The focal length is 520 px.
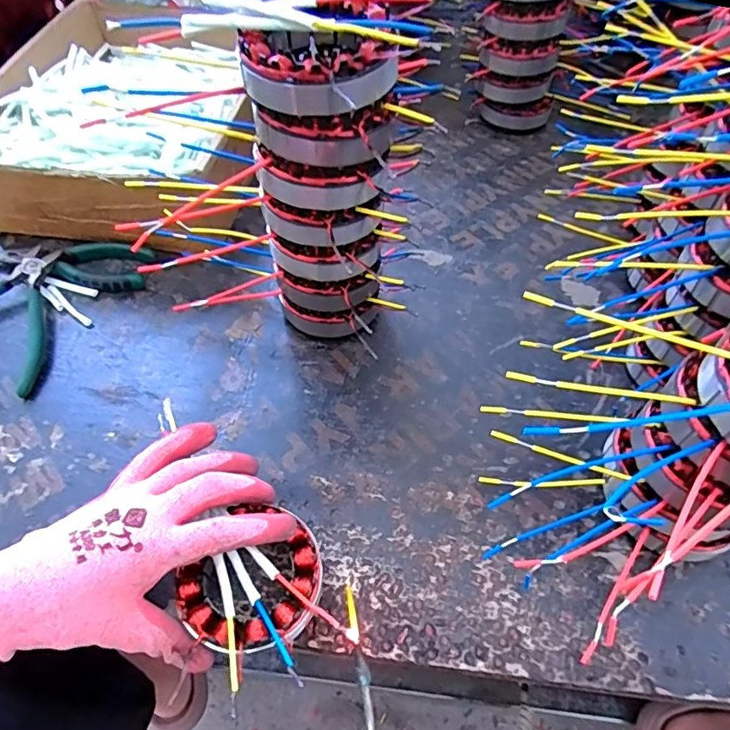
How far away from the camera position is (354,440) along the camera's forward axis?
396 mm

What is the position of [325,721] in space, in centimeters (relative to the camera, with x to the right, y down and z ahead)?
(-5.8, 52.5, 74.4)

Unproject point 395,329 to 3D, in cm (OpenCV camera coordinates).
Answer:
(2.7, -3.0, 46.2)

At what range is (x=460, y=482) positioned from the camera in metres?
0.377

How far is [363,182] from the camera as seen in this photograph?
33.5cm

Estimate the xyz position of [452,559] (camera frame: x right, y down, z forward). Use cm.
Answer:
(5.8, 13.0, 34.3)

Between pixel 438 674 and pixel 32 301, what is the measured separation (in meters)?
0.619

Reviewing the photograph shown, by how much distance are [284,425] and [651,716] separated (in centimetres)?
57.0

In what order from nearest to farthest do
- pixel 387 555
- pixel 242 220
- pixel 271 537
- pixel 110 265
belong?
pixel 271 537 → pixel 387 555 → pixel 110 265 → pixel 242 220

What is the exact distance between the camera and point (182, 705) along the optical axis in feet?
1.958

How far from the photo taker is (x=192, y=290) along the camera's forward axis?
489 millimetres

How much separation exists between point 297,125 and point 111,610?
10.88 inches

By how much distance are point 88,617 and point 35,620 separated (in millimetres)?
23

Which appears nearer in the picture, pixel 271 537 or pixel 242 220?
pixel 271 537

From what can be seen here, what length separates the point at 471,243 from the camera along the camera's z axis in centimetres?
53.5

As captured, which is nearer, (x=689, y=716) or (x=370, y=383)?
(x=370, y=383)

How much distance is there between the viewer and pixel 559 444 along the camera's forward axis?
40.0cm

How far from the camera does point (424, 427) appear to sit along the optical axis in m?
0.405

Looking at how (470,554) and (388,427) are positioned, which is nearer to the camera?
(470,554)

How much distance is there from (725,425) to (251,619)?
10.56 inches

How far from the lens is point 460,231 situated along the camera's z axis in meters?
0.547

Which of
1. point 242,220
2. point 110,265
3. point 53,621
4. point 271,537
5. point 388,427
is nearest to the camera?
point 53,621

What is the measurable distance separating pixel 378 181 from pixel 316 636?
28.9cm
